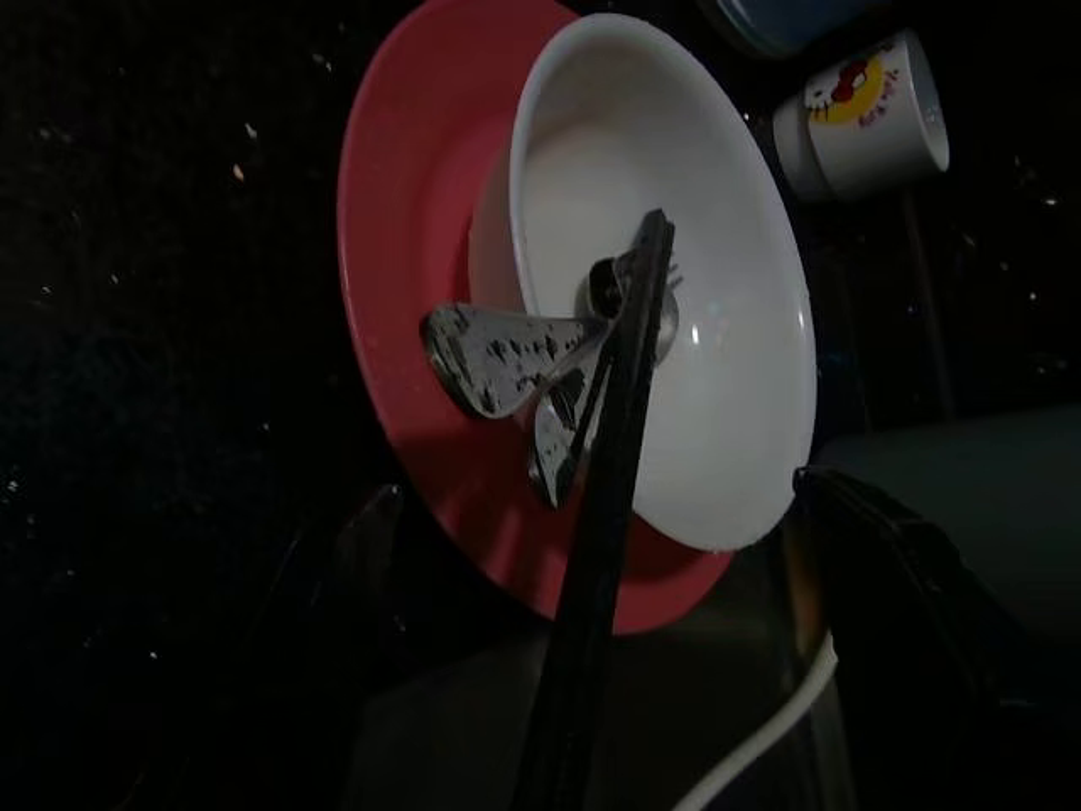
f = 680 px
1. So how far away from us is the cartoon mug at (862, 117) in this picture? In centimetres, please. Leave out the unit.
39.2
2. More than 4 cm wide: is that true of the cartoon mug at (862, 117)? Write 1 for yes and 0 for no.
1
